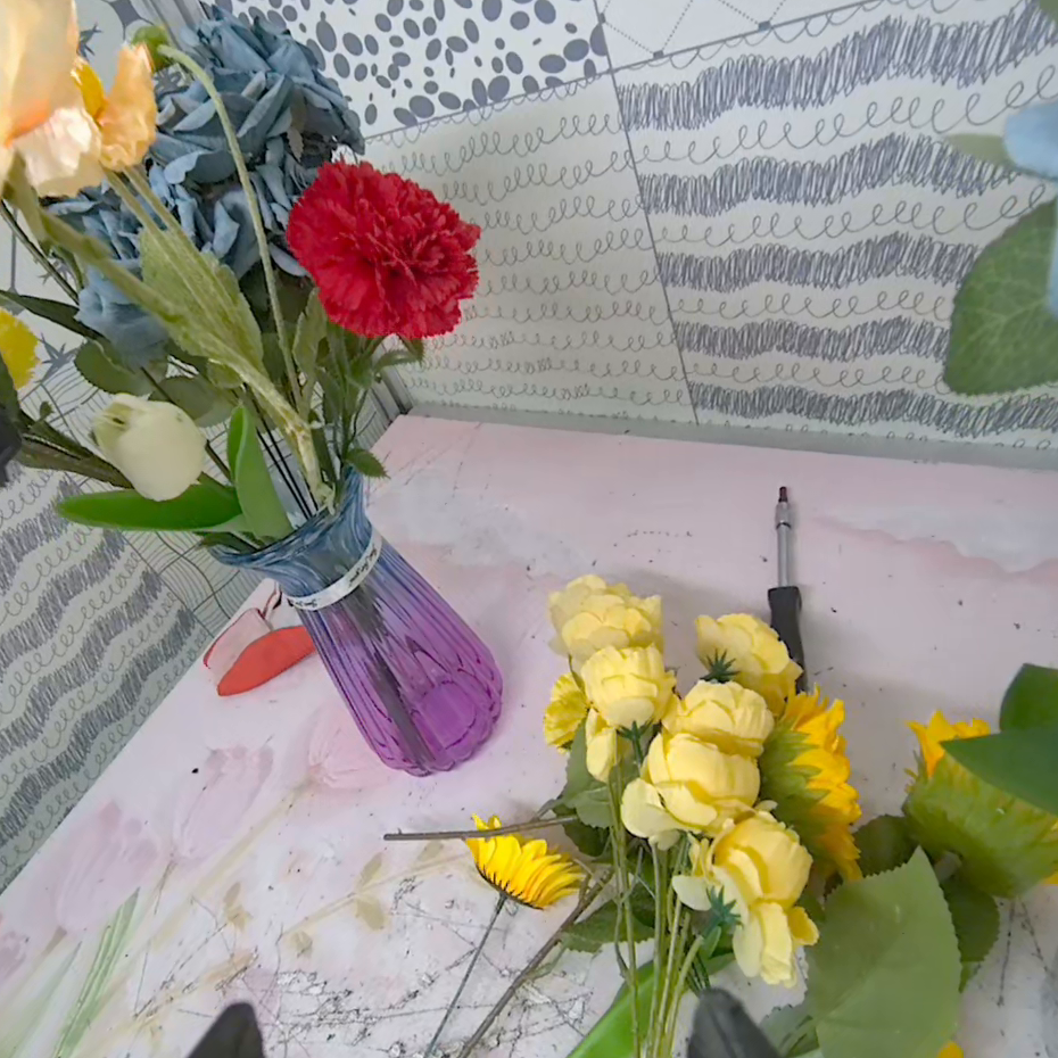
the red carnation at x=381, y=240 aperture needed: 7.0cm
